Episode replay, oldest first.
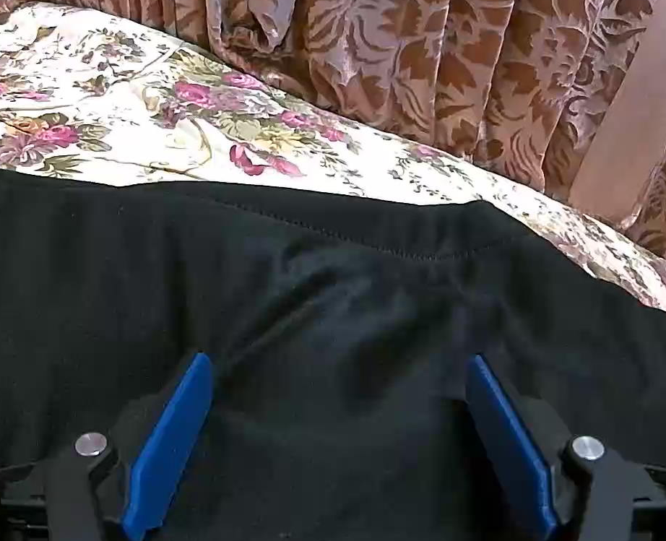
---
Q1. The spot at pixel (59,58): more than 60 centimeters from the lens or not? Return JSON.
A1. {"answer": false}

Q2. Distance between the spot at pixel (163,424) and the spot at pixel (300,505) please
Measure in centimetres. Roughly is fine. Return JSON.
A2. {"answer_cm": 4}

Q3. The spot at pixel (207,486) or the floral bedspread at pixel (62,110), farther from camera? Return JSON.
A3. {"answer": "floral bedspread at pixel (62,110)"}

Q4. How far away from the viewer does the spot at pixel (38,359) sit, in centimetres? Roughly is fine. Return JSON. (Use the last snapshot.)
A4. {"answer_cm": 10}

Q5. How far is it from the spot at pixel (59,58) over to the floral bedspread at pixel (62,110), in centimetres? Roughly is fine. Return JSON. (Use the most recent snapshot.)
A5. {"answer_cm": 14}

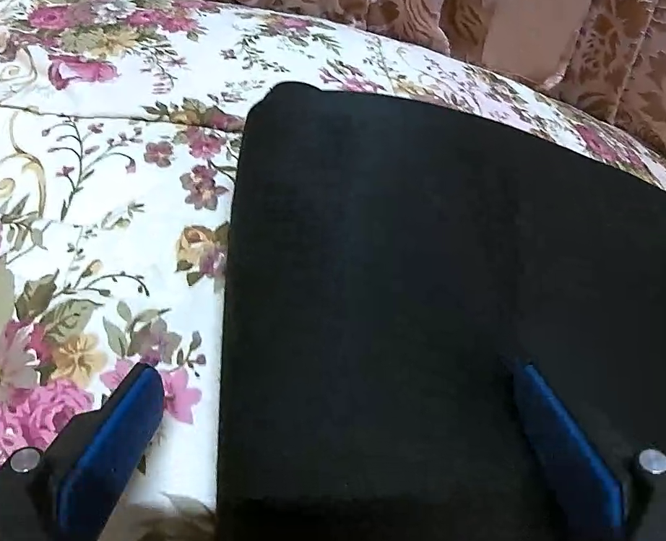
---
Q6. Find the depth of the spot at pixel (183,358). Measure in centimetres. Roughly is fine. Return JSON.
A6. {"answer_cm": 14}

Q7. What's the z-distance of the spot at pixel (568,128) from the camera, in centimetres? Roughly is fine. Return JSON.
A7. {"answer_cm": 44}

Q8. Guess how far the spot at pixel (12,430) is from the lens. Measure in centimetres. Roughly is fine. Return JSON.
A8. {"answer_cm": 10}

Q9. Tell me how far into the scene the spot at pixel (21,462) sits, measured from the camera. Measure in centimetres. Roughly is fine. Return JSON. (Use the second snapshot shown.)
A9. {"answer_cm": 6}

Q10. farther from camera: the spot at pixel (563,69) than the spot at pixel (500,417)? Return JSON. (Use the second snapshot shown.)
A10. {"answer": true}

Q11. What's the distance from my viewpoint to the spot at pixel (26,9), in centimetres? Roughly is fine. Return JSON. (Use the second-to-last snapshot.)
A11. {"answer_cm": 37}

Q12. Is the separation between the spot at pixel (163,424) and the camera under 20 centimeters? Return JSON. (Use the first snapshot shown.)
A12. {"answer": true}

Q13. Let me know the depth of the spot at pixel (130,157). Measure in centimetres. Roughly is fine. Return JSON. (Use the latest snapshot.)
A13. {"answer_cm": 20}

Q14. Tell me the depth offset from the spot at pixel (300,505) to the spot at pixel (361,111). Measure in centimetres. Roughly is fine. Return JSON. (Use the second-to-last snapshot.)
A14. {"answer_cm": 40}

